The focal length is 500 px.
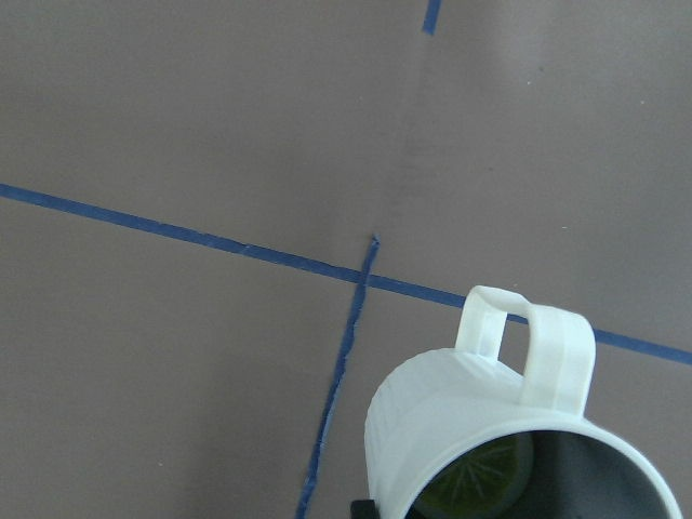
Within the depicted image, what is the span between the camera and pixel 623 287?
1.338ft

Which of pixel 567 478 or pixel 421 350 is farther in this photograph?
pixel 421 350

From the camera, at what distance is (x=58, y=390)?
15.24 inches

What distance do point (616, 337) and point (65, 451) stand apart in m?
0.443

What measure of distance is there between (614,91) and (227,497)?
451mm

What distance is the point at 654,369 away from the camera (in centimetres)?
40.6

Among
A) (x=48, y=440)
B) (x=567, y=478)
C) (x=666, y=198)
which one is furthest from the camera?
(x=666, y=198)

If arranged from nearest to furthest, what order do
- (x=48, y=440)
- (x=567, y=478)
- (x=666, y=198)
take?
1. (x=567, y=478)
2. (x=48, y=440)
3. (x=666, y=198)

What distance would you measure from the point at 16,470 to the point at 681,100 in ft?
1.998

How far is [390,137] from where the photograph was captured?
40.6cm

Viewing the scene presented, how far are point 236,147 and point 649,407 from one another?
392 millimetres

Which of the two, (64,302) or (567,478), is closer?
(567,478)

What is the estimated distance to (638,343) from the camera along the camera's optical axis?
40.6 centimetres

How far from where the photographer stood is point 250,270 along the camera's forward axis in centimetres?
39.7

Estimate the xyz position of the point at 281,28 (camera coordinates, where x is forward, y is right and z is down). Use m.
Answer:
(0.406, -0.052, -0.189)

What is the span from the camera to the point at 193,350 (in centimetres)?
39.2

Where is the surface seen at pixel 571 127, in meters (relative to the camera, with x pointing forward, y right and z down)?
(0.412, 0.184, -0.111)

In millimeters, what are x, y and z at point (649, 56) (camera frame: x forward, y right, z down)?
(416, 252, -171)

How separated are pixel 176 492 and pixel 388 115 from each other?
340mm

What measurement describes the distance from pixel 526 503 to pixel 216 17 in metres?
0.398

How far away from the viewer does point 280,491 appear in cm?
39.0

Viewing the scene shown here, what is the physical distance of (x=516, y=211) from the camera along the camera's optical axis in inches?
16.03

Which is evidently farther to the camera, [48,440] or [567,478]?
[48,440]
